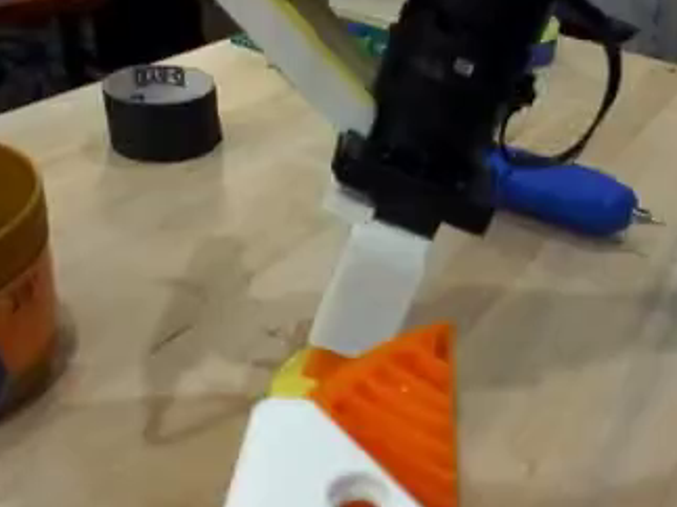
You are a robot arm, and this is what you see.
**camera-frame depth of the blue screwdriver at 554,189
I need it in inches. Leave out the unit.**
22.0

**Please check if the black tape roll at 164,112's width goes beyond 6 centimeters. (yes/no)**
yes

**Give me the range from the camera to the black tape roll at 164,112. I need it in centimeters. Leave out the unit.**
57.5

